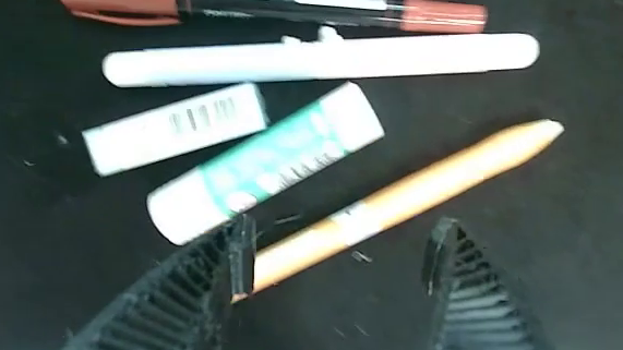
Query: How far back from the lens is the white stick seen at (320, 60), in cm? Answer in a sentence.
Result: The camera is separated from the white stick seen at (320, 60) by 16.7 centimetres.
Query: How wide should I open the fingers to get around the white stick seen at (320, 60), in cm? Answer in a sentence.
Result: In reality, the white stick seen at (320, 60) is 1.2 centimetres wide.
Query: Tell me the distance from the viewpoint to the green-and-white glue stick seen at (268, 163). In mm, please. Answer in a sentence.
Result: The estimated depth of the green-and-white glue stick seen at (268, 163) from the camera is 171 millimetres.
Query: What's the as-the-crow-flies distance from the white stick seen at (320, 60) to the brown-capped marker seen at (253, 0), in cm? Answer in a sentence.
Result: The brown-capped marker seen at (253, 0) lies at a distance from the white stick seen at (320, 60) of about 3.1 centimetres.
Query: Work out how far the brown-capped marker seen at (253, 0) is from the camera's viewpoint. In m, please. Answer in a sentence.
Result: The range from the camera to the brown-capped marker seen at (253, 0) is 0.168 metres.
